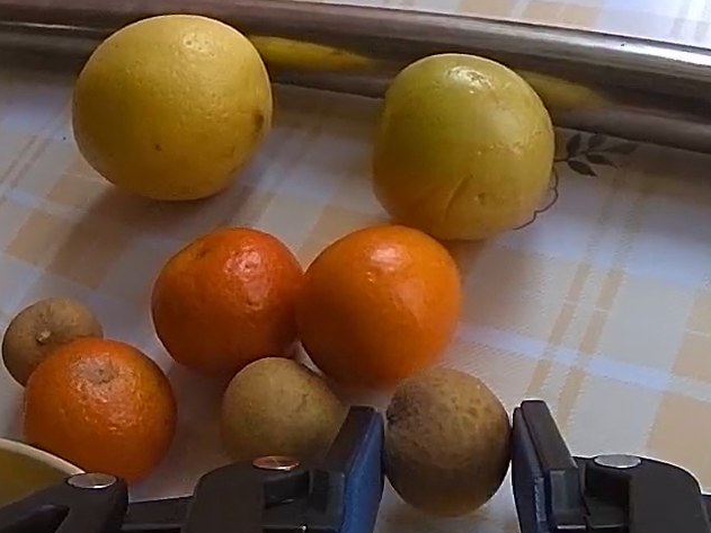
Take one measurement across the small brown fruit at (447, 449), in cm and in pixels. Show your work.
Real span ≈ 2.4 cm
Endpoints: (447, 369), (447, 515)
Span in the image = 515 - 369 = 146 px
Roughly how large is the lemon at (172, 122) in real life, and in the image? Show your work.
Real span ≈ 5.2 cm
Endpoints: (172, 16), (172, 200)
Span in the image = 200 - 16 = 184 px
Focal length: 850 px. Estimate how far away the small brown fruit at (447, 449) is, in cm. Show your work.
Depth = focal length × real span / span in the image = 850 × 2.4 / 146 = 14.0 cm
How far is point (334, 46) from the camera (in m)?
0.25
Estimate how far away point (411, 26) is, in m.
0.24
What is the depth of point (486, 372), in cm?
19.4
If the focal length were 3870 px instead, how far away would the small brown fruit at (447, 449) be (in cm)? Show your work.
Depth = focal length × real span / span in the image = 3870 × 2.4 / 146 = 63.6 cm
